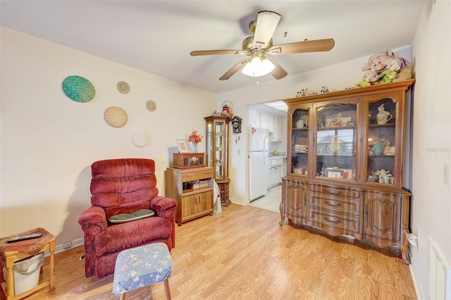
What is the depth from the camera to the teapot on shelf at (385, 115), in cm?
223.8
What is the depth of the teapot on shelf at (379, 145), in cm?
227.1
